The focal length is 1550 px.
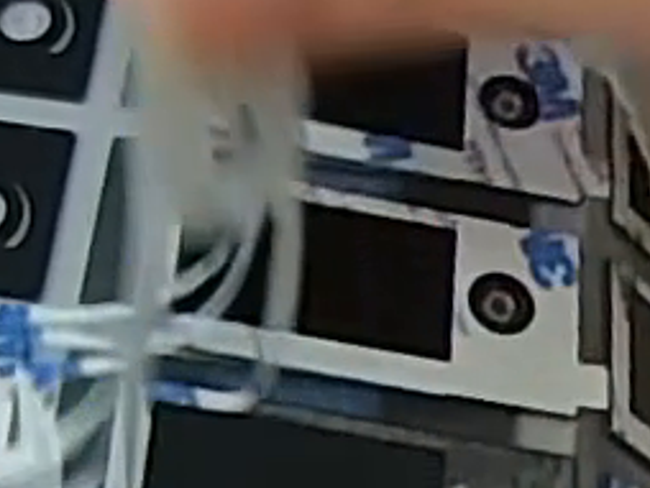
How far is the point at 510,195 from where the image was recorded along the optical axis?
217 millimetres

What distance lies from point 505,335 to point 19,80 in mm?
79

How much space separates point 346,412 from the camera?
196mm

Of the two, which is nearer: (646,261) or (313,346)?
(313,346)

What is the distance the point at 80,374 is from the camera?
0.191m

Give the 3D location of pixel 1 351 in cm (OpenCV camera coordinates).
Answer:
(-4.0, 1.3, 19.0)

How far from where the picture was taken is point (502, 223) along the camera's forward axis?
215 mm

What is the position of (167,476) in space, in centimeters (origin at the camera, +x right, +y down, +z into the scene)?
(-1.9, 2.8, 18.6)

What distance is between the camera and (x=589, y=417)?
20.4cm

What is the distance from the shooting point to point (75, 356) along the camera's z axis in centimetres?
19.2

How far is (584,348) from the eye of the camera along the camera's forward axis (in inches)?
8.20

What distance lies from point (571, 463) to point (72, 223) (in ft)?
0.244

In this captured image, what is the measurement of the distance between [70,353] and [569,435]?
0.065 metres

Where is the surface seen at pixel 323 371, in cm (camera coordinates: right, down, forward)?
(0.0, 1.6, 19.8)

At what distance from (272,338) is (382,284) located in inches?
0.70

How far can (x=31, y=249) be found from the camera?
210 millimetres

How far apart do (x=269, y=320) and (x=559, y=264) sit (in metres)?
0.043

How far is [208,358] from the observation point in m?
0.195

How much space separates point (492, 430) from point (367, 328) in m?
0.021
